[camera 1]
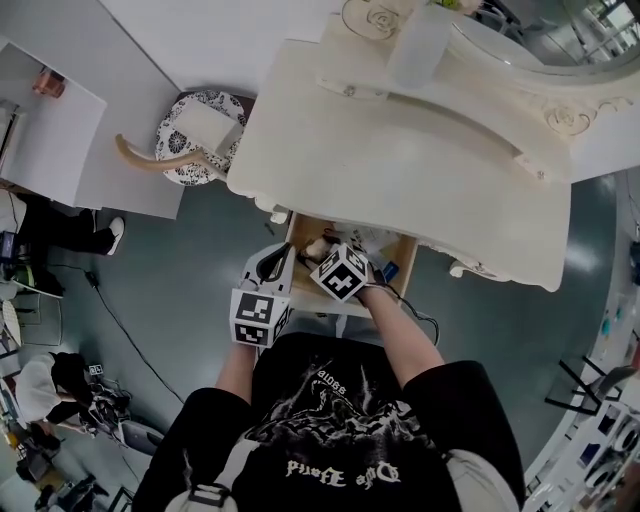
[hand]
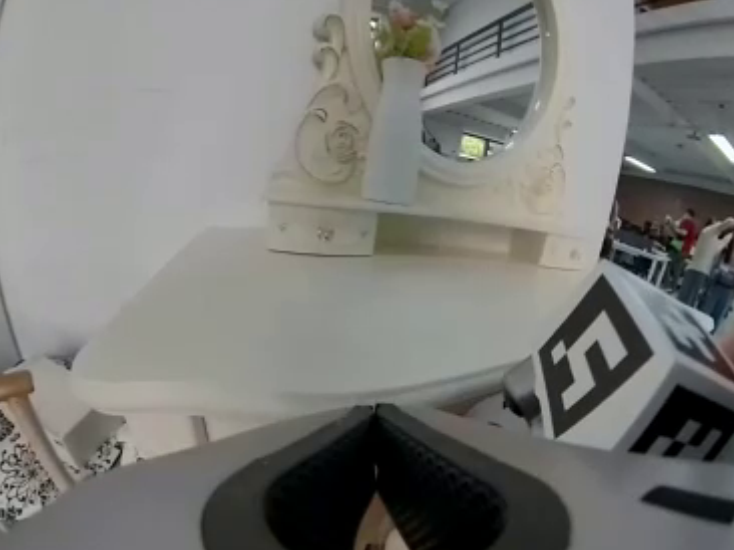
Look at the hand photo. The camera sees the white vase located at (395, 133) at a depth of 0.470 metres.
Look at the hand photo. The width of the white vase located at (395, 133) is 0.080 metres.
